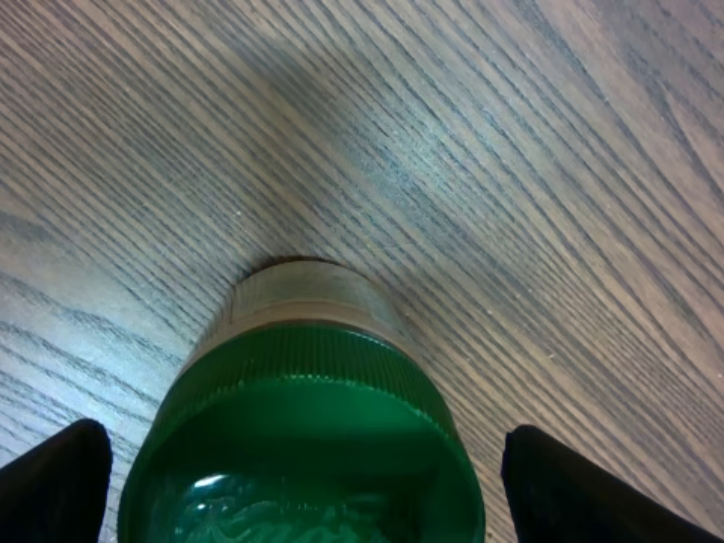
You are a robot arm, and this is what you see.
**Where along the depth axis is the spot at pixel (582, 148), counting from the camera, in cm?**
16.2 centimeters

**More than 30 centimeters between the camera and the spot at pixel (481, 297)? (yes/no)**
no

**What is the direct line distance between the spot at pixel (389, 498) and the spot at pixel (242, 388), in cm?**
3.3 centimeters

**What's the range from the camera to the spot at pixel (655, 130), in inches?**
6.4 inches

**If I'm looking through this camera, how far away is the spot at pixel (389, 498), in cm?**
8.8 centimeters

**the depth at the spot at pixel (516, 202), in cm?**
16.4 centimeters

